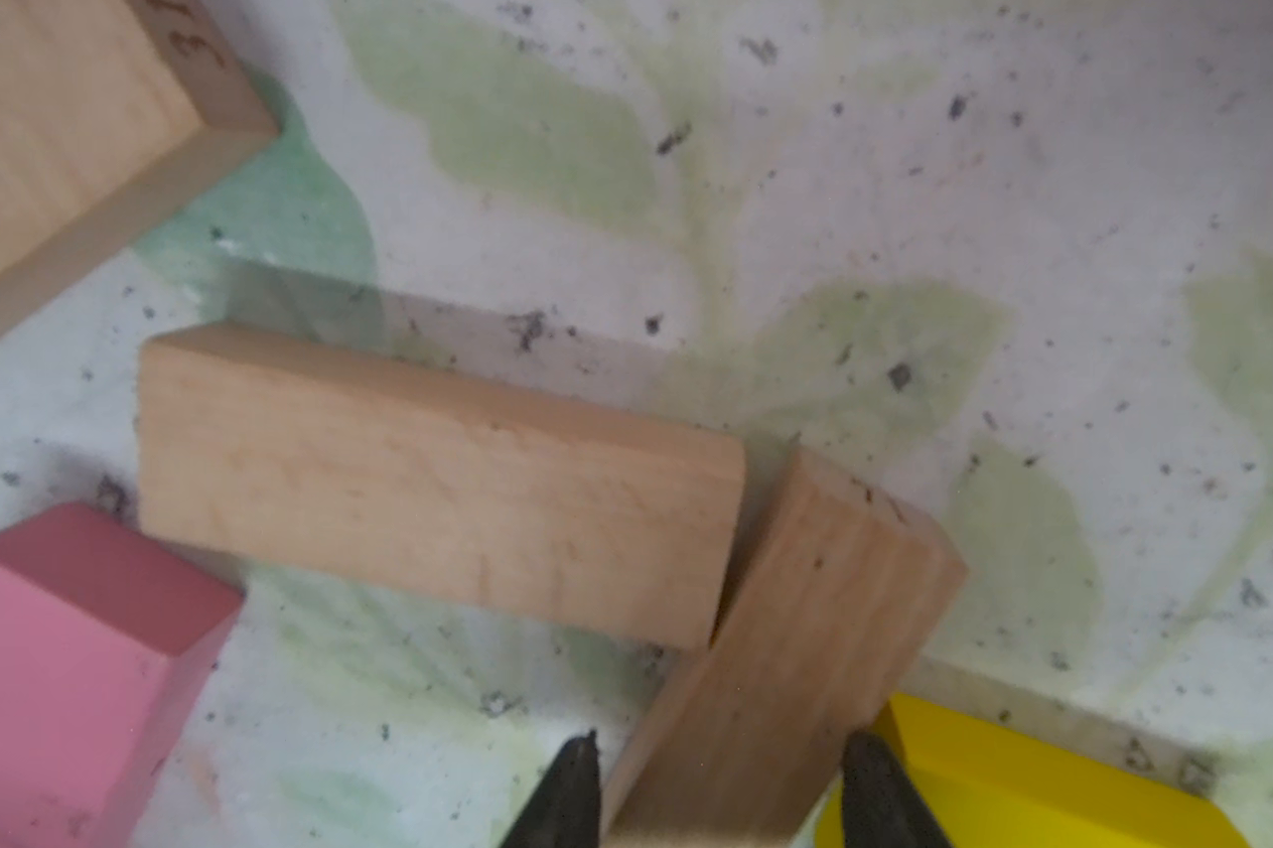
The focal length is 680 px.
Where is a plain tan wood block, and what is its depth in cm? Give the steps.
Pixel: (446, 485)
Edge pixels: (139, 418), (730, 548)
Size in the image = √((730 - 139)² + (548 - 418)²) = 605 px
True size ≈ 7.5 cm
Depth = focal length · true size / size in the image = 680 · 7.5 / 605 = 8.4 cm
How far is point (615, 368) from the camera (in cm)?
9.7
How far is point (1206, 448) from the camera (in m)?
0.099
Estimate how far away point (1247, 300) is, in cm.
9.4
